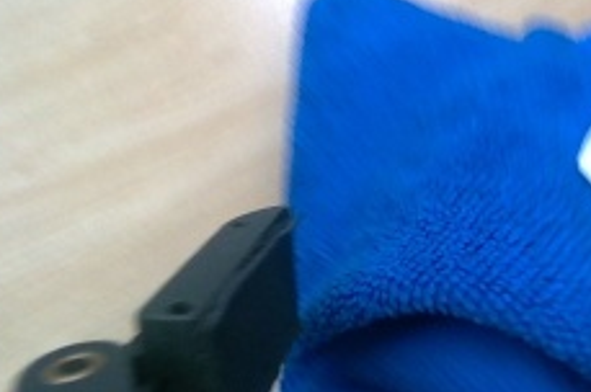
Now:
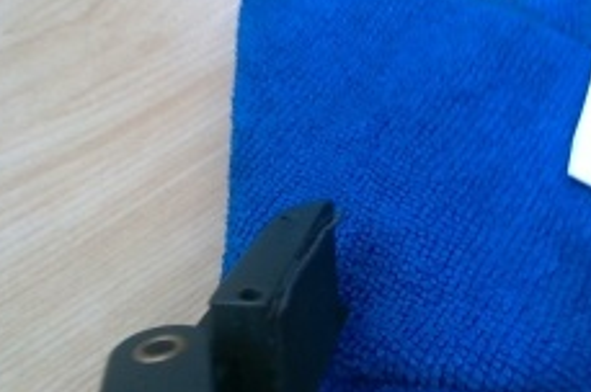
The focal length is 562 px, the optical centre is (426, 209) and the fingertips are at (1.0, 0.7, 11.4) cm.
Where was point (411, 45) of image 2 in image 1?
[451, 73]
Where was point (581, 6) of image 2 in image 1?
out of view
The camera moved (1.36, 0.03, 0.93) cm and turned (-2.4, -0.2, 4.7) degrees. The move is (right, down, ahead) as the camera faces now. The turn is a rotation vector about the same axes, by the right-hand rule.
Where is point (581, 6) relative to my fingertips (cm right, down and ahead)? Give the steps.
Match in image 1: out of view, so can't triangulate
Depth by eye ≈ 15.3 cm
Right of the camera = (x - centre x) × depth / focal length = (581 - 426) × 15.3 / 562 = 4.2 cm
Down from the camera = (y - centre y) × depth / focal length = (6 - 209) × 15.3 / 562 = -5.5 cm
Offset = (right, down, depth) - fingertips = (4.2, -5.5, 15.3) - (1.0, 0.7, 11.4) = (3.2, -6.2, 3.9) cm
Between the fingers? no
